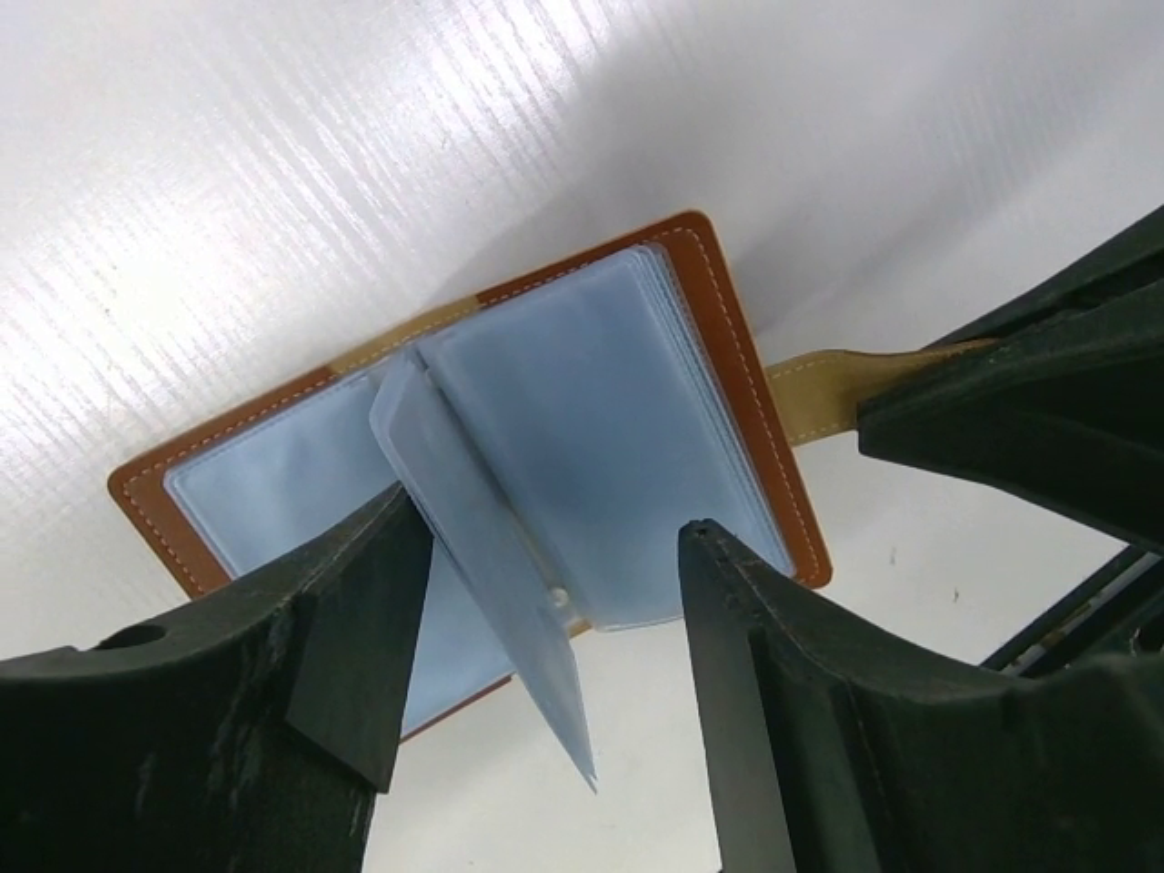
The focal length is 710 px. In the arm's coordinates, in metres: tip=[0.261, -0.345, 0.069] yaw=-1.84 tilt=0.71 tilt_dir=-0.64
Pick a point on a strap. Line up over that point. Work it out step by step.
Strap: at (819, 390)
Spot straight below the gripper: (528, 498)
Offset right in the picture ≈ 0.062 m
Offset up in the picture ≈ 0.026 m
Picture right, in the arm's axes = (cos(yaw), sin(yaw)) = (cos(-1.84), sin(-1.84)) = (-0.266, -0.964)
Picture up, in the arm's axes = (-sin(yaw), cos(yaw)) = (0.964, -0.266)
Move = offset right × picture right + offset up × picture up = 0.062 × (-0.266, -0.964) + 0.026 × (0.964, -0.266) = (0.009, -0.067) m
Goal = tip + move = (0.261, -0.345) + (0.009, -0.067) = (0.270, -0.412) m
Length of the move = √(0.009² + (-0.067)²) = 0.068 m
Lined up to begin with (within 0.02 m)? 0.068 ≥ 0.02, so no
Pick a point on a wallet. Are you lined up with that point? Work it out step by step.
Wallet: at (564, 413)
Spot straight below the gripper: (528, 498)
Offset right in the picture ≈ 0.008 m
Offset up in the picture ≈ 0.021 m
Picture right, in the arm's axes = (cos(yaw), sin(yaw)) = (cos(-1.84), sin(-1.84)) = (-0.266, -0.964)
Picture up, in the arm's axes = (-sin(yaw), cos(yaw)) = (0.964, -0.266)
Move = offset right × picture right + offset up × picture up = 0.008 × (-0.266, -0.964) + 0.021 × (0.964, -0.266) = (0.018, -0.013) m
Goal = tip + move = (0.261, -0.345) + (0.018, -0.013) = (0.279, -0.358) m
Length of the move = √(0.018² + (-0.013)²) = 0.022 m
Lined up (within 0.02 m)? 0.022 ≥ 0.02, so no
